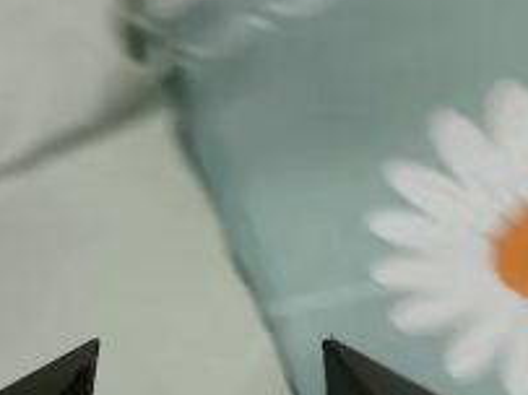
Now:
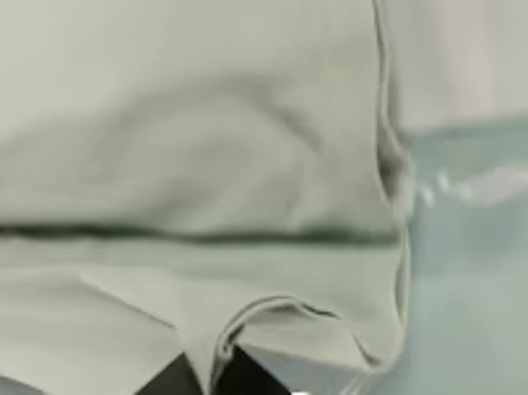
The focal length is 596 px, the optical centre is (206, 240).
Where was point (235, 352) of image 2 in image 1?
on the gripper
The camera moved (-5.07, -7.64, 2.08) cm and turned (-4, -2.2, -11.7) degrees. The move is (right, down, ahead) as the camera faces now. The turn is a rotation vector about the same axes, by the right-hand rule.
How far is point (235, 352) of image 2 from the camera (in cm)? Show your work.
In image 1: it moves with the camera, so can't triangulate
Estimated depth ~ 18.2 cm
